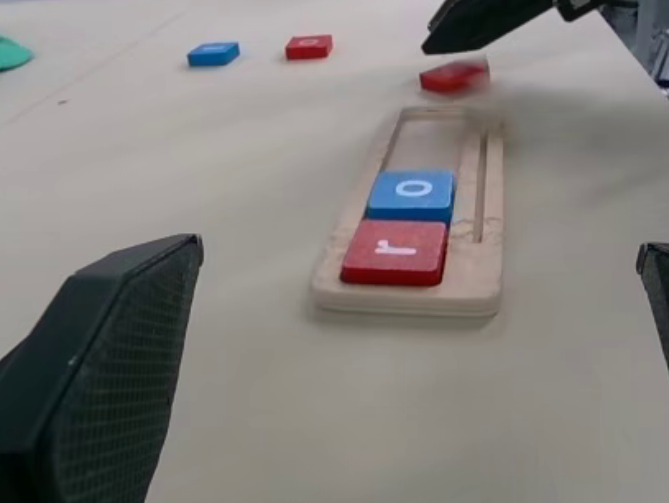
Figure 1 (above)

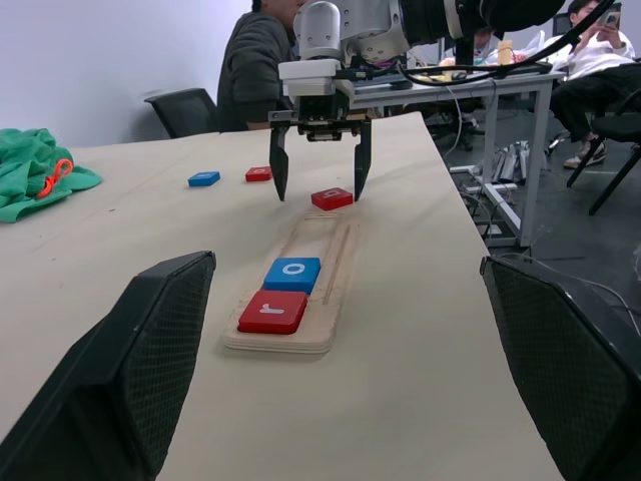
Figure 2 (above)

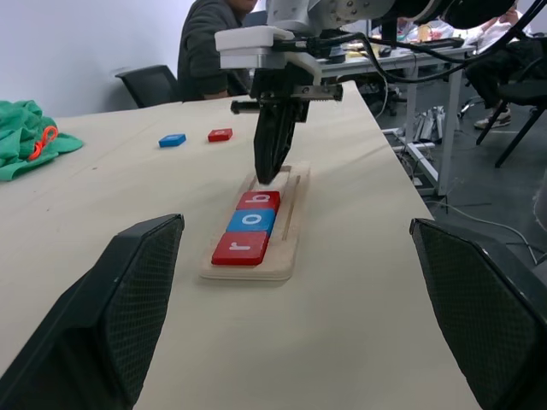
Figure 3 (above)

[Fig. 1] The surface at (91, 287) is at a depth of 75 mm.
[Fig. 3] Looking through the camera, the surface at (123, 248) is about 71 mm away.
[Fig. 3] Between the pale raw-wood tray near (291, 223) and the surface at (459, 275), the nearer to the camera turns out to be the surface at (459, 275).
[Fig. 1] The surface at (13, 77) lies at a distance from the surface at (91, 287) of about 477 mm.
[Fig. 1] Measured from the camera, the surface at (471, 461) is 145 mm away.
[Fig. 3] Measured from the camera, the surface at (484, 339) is 68 mm away.
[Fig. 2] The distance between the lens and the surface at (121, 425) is 59 mm.
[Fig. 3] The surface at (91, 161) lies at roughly 453 mm from the camera.
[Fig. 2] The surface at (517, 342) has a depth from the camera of 84 mm.
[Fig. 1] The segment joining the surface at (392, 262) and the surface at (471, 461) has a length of 72 mm.
